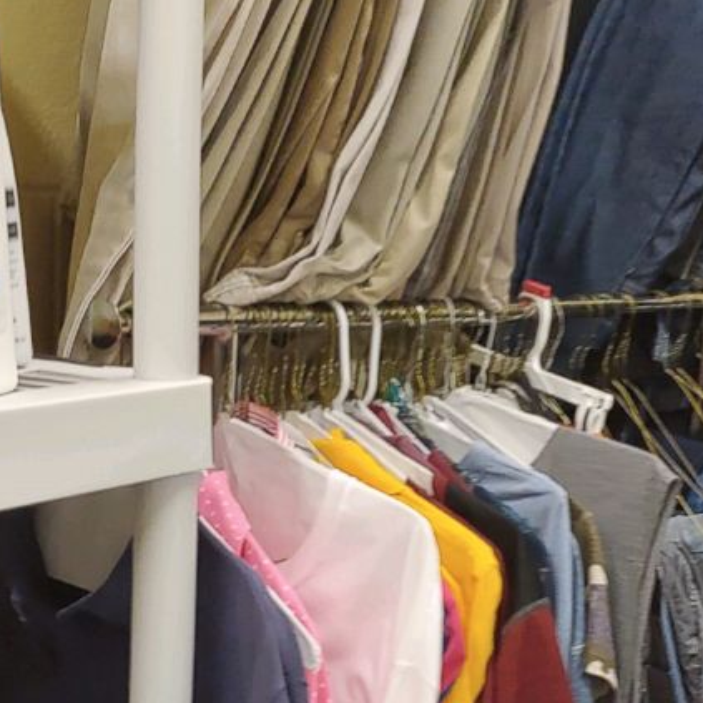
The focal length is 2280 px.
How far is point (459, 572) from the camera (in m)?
2.389
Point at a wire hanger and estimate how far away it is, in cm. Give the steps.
Pixel: (648, 414)
Edge pixels: (610, 339), (698, 507)
Span in the image = sqrt((698 - 610)**2 + (507 - 339)**2) = 190 px
True span ~ 24.7 cm
Depth = focal length * true span / span in the image = 2280 * 24.7 / 190 = 296.4 cm
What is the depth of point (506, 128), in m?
2.663
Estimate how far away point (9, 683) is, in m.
2.321
